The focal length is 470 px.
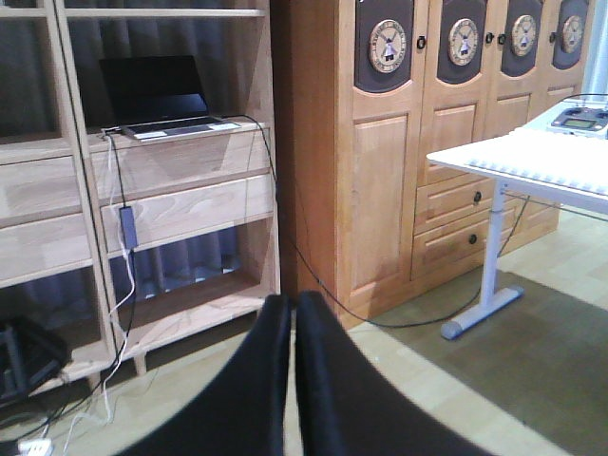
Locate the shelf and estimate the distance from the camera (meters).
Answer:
(190,157), 1.374 meters

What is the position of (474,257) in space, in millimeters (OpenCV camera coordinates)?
(816, 222, 2125)

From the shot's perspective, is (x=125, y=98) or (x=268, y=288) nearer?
(x=125, y=98)

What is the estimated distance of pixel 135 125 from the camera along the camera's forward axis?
138.7 centimetres

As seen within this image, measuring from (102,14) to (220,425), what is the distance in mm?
1280

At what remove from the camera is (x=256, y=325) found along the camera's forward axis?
9.9 cm

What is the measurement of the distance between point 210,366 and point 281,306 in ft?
5.108

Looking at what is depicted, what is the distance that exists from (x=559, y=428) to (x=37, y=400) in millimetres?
1484

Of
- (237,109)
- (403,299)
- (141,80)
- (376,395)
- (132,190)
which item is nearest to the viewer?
(376,395)

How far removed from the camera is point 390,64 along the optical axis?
1.491 metres

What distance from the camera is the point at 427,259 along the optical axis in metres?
1.908

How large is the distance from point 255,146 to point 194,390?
777mm

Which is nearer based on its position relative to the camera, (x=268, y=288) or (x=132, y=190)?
(x=132, y=190)

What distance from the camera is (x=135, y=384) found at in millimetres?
1492

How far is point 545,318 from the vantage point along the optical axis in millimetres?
1769

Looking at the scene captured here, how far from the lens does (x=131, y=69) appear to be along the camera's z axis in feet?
4.722

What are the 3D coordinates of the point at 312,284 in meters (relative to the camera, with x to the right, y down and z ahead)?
(0.072, 0.284, 1.755)

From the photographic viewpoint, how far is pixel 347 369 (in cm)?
8.2
